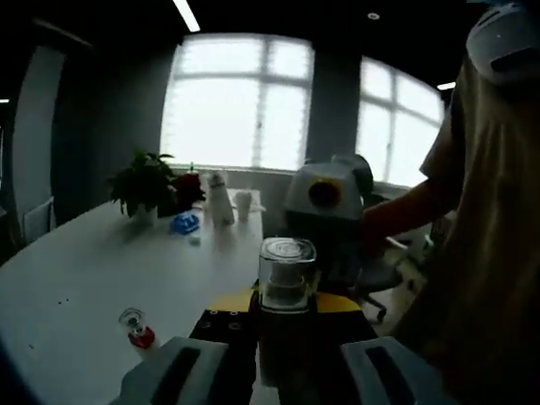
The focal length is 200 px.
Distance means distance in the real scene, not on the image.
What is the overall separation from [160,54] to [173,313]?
2.797 meters

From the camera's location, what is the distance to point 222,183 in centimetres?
88.0

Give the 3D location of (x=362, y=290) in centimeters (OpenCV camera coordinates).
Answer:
(57.6, 55.2, 108.4)

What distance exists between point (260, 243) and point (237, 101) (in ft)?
6.039

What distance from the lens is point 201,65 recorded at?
75.47 inches

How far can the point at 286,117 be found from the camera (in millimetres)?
2169

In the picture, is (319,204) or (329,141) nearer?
(319,204)

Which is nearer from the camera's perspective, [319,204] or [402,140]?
[319,204]

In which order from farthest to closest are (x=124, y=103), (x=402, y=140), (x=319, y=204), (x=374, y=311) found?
(x=402, y=140) > (x=124, y=103) > (x=374, y=311) > (x=319, y=204)

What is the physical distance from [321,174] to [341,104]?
239.0 cm

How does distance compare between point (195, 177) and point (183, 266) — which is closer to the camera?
point (183, 266)

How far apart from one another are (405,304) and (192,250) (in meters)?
1.808

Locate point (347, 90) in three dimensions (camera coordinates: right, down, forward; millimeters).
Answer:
(928, -1373, 2063)

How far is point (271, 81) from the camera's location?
2.041m

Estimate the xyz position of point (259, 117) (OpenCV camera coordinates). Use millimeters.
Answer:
(-124, -969, 2155)

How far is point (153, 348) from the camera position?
7.97 inches

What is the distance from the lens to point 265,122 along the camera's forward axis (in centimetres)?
217.6

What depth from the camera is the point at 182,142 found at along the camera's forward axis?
215.9 cm

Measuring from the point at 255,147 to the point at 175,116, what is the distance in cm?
106.2

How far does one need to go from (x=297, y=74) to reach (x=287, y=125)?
668mm

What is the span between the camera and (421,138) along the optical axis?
2301mm

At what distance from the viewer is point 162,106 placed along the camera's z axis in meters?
1.964

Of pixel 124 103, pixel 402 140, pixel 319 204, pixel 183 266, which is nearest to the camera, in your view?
pixel 319 204
